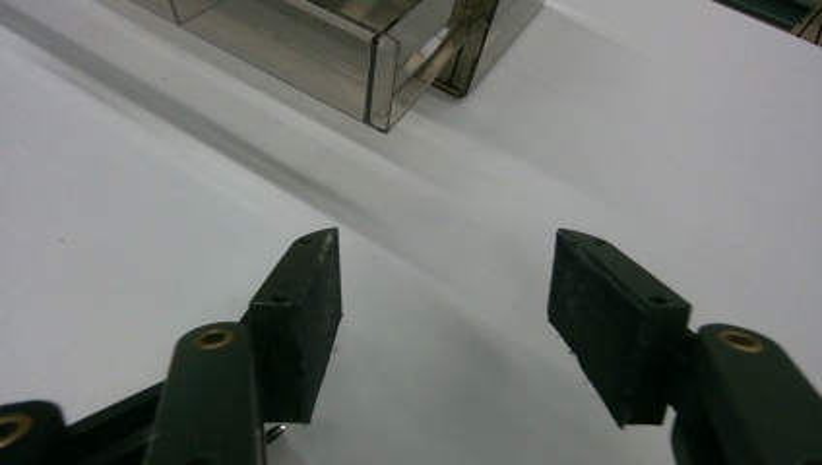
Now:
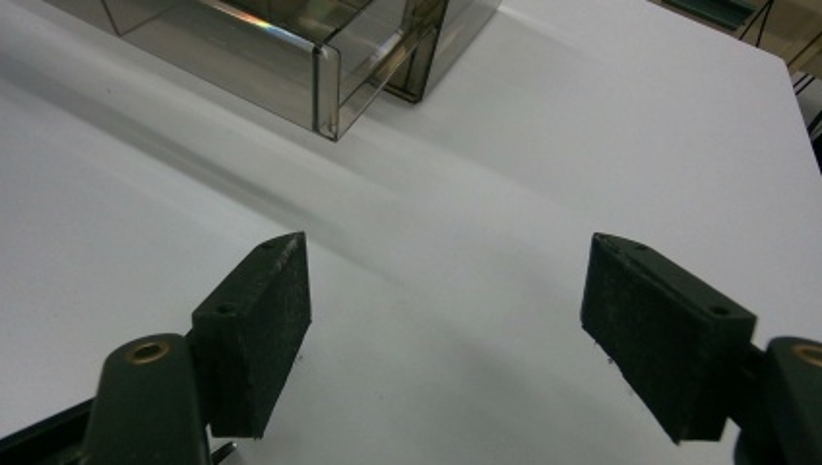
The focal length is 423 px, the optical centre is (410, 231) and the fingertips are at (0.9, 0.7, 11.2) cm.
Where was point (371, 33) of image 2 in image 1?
[422, 26]
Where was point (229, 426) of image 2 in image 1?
[280, 411]
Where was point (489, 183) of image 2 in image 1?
[532, 179]
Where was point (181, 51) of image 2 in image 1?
[236, 40]
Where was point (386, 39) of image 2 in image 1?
[437, 32]
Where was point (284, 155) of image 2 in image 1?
[330, 146]
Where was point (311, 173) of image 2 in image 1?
[356, 164]
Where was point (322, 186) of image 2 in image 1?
[367, 178]
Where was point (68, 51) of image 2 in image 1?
[129, 39]
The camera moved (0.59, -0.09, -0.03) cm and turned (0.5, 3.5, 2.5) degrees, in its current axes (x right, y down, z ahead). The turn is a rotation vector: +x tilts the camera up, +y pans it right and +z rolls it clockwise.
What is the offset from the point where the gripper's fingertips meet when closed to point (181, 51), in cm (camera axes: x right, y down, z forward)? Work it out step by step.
Match in image 1: (236, 40)
Lens distortion: small, but the point shifts too little to triangulate reliably
Estimated depth: about 12.4 cm
Right of the camera: about -6.8 cm
Down from the camera: about -5.4 cm
From the fingertips = (right, down, depth) - fingertips = (-6.8, -5.4, 12.4) - (0.9, 0.7, 11.2) = (-7.7, -6.1, 1.2) cm
If I closed now, would that point be between the fingertips? no
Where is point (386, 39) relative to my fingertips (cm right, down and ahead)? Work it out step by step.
Match in image 1: (437, 32)
Lens distortion: small
Without the rotation = (437, 32) rotated by (-0.5, -3.5, -2.5) degrees = (403, 36)
Disparity in x = 403 - 386 = 17 px
Pixels from centre = 403 - 410 = -7 px
Depth = (focal length * move right - pixels from centre * move ahead) / disparity = (423 * 0.59 - (-7) * (-0.03)) / 17 = (249.57 - 0.21) / 17 = 249.36 / 17 = 14.7 cm
Right of the camera = (x - centre x) * depth / focal length = (386 - 410) * 14.7 / 423 = -0.8 cm
Down from the camera = (y - centre y) * depth / focal length = (39 - 231) * 14.7 / 423 = -6.7 cm
From the fingertips = (right, down, depth) - fingertips = (-0.8, -6.7, 14.7) - (0.9, 0.7, 11.2) = (-1.7, -7.4, 3.5) cm
If I closed now, would that point be between the fingertips? no
